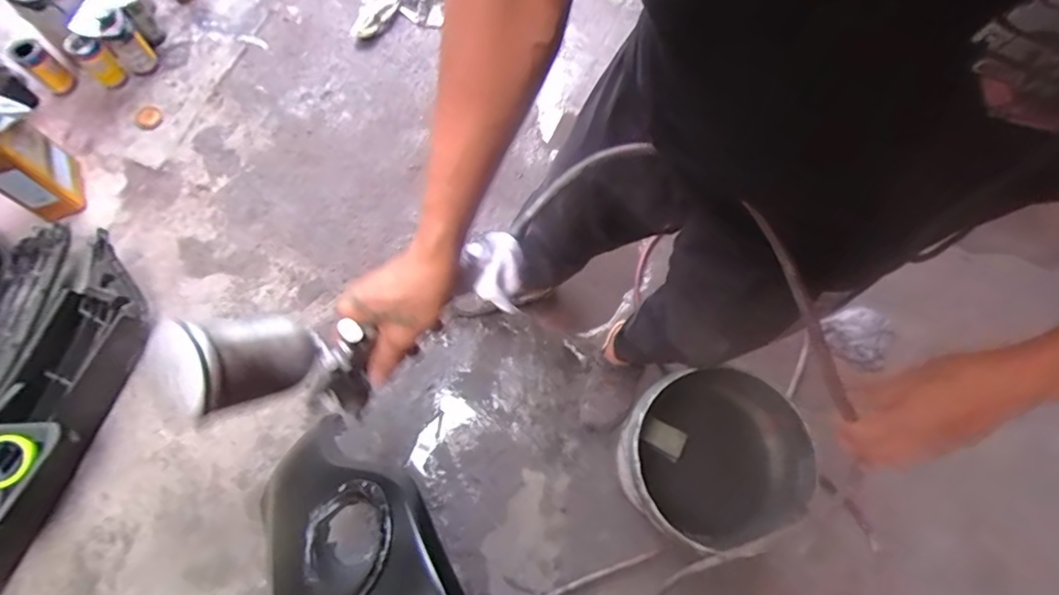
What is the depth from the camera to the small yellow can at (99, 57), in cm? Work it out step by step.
Edge pixels: (70, 34), (122, 85)
Actual size across the line of sight ≈ 19.2 cm
Apparent size = sqrt((122 - 70)^2 + (85 - 34)^2) = 73 px
Focal length ≈ 540 px
Depth = focal length * actual size / apparent size = 540 * 19.2 / 73 = 142.0 cm
